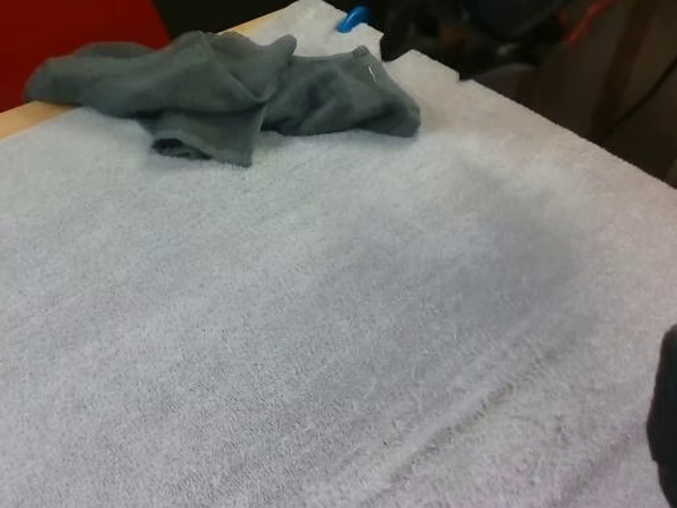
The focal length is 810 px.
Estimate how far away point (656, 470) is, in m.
0.455
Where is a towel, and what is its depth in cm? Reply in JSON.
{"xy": [204, 93], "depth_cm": 69.6}
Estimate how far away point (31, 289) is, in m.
0.527
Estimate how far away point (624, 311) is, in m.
0.547
